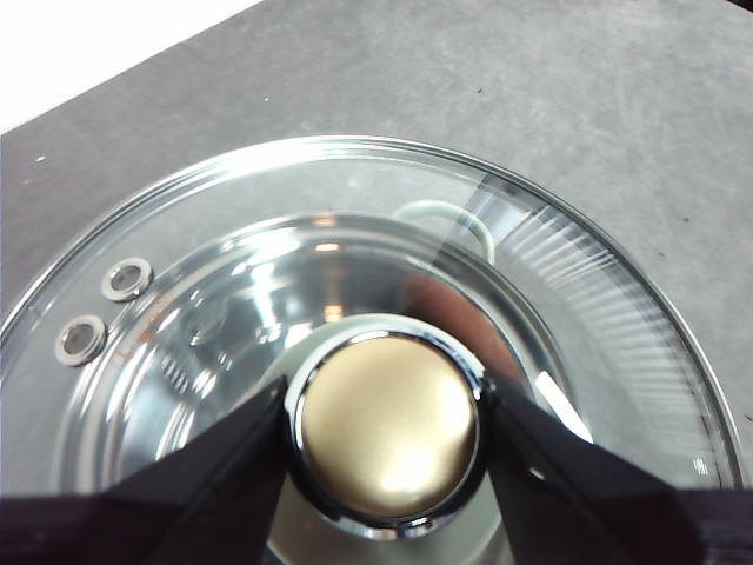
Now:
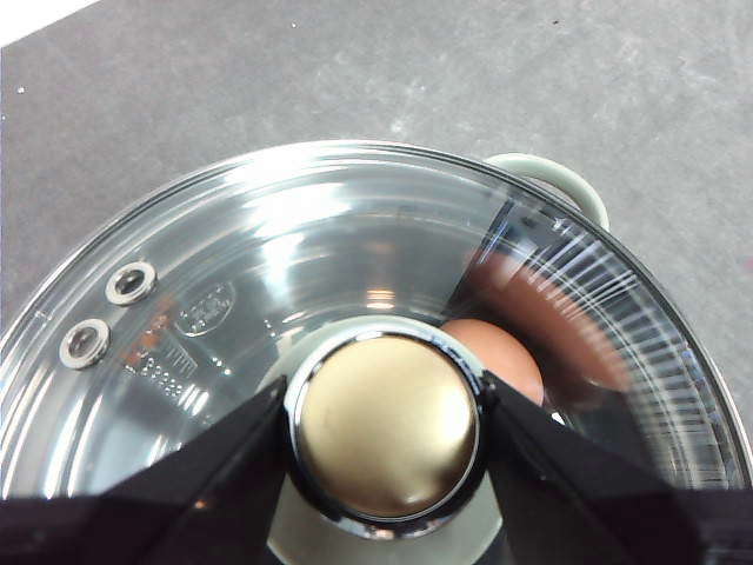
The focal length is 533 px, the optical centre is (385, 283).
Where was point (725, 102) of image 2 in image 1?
[615, 151]
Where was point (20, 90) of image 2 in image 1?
[40, 158]
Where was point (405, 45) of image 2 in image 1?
[358, 113]
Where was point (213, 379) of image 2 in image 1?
[213, 365]
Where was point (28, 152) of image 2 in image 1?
[49, 209]
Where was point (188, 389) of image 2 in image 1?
[195, 372]
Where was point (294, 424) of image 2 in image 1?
moved
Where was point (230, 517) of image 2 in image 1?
on the gripper
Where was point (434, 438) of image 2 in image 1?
moved
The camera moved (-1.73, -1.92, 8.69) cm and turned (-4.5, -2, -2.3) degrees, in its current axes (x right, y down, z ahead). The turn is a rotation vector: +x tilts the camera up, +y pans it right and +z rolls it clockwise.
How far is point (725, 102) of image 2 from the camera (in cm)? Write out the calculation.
In image 1: (615, 151)
Lens distortion: small
Corrected for the turn = (615, 151) rotated by (4.5, 2, 2.3) degrees = (649, 113)
Shift in x = 649 - 725 = -76 px
Pixels from centre = 649 - 385 = 264 px
Depth = (focal length · move right - pixels from centre · move ahead) / shift = (533 · (-1.73) - 264 · 8.69) / (-76) = (-922.09 - 2294.16) / (-76) = -3216.25 / (-76) = 42.3 cm
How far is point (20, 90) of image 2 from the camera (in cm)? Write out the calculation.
In image 1: (40, 158)
Lens distortion: small
Corrected for the turn = (40, 158) rotated by (4.5, 2, 2.3) degrees = (65, 103)
Shift in x = 65 - 20 = 45 px
Pixels from centre = 65 - 385 = -320 px
Depth = (focal length · move right - pixels from centre · move ahead) / shift = (533 · (-1.73) - (-320) · 8.69) / 45 = (-922.09 - (-2780.8)) / 45 = 1858.71 / 45 = 41.3 cm
